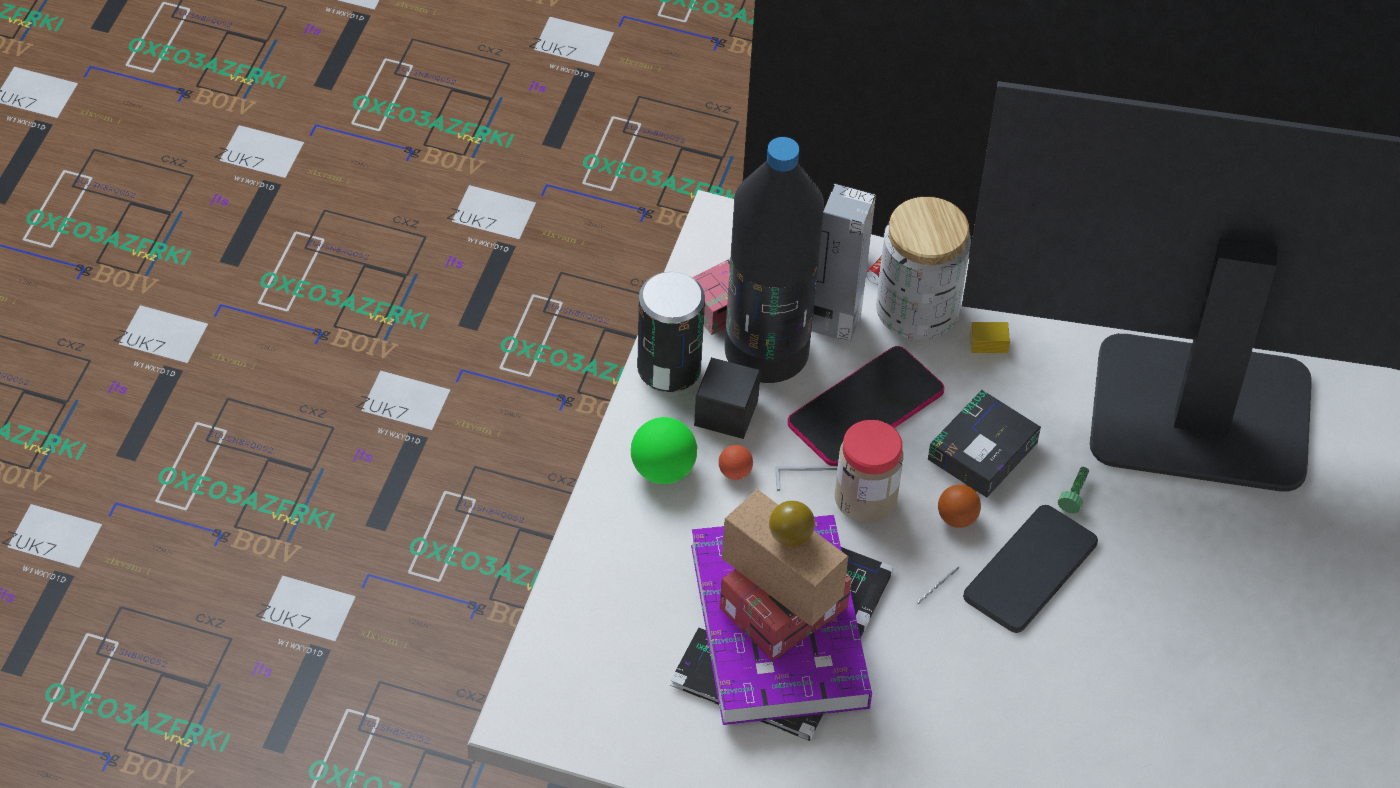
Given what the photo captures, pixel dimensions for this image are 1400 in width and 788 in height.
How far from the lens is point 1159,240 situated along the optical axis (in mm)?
2915

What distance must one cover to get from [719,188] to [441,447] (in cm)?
60.6

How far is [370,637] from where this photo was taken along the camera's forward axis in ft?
12.865

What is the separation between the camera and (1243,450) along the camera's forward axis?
308.1cm

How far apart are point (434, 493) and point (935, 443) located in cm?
117.4

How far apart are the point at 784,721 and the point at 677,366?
1.337 ft

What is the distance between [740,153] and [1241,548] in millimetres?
1587

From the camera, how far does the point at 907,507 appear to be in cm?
303.7

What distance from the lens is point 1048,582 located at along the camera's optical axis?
117.25 inches

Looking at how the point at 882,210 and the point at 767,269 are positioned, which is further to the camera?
the point at 882,210

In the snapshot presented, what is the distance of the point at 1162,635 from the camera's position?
9.695 feet

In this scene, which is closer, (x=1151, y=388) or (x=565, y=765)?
(x=565, y=765)

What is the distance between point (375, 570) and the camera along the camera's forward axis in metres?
3.984

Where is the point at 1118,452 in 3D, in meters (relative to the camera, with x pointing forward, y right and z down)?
(3.075, 0.423, 0.059)

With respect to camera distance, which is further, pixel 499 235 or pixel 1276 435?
pixel 499 235

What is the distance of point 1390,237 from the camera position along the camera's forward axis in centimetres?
286.0

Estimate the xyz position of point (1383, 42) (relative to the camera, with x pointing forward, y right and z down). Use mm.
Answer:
(3145, 706, -363)
